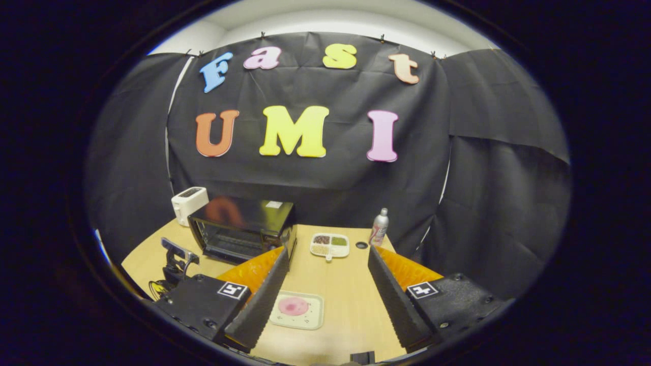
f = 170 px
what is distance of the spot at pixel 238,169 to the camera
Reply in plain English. Approximately 79.4 cm.
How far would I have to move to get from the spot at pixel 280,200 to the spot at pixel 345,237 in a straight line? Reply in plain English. Straight line: 41.4 cm.
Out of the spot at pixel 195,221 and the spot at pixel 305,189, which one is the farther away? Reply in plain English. Probably the spot at pixel 305,189.
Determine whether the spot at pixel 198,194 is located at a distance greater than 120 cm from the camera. no
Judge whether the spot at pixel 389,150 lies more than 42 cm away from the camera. yes
